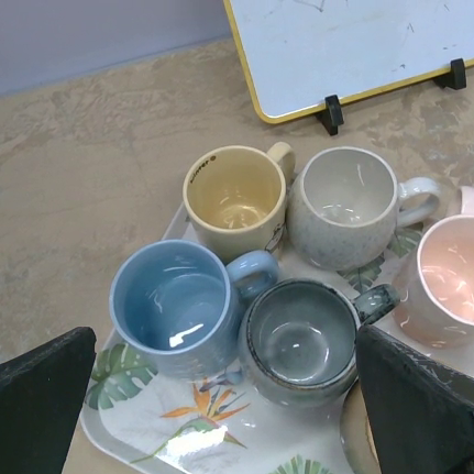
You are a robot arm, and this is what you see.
Relative to the light blue cup at (177, 308), the grey-blue cup at (297, 339) is on the right in the image.
Vertical direction of the yellow cup at (235, 185) from the light blue cup at (177, 308) in the frame: up
The grey-blue cup at (297, 339) reaches the yellow cup at (235, 185) after moving, by the camera's directions, 5.3 cm left, 13.4 cm up and 1.2 cm forward.
